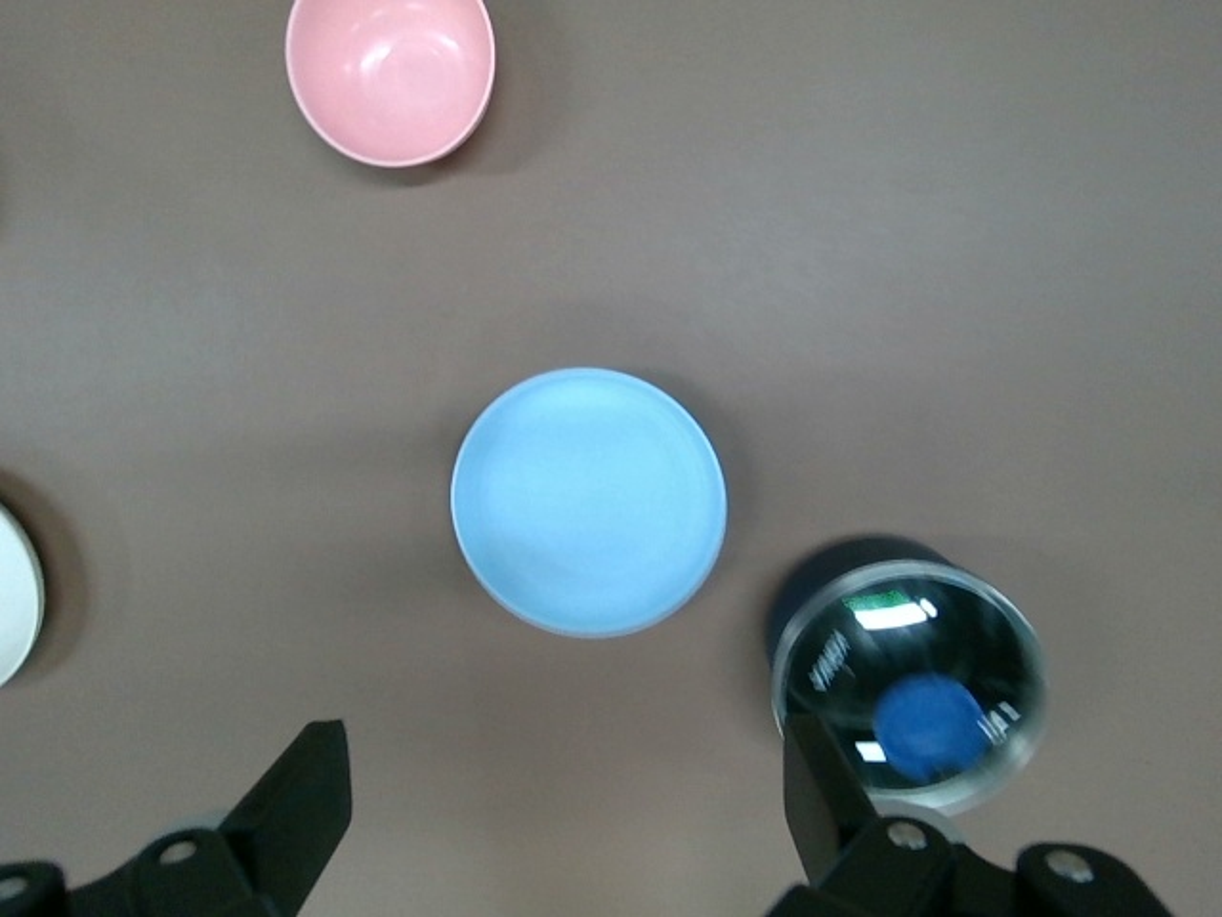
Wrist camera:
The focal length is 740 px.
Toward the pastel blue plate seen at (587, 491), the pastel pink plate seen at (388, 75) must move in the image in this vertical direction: down.
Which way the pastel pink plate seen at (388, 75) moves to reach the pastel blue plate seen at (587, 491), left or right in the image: right.
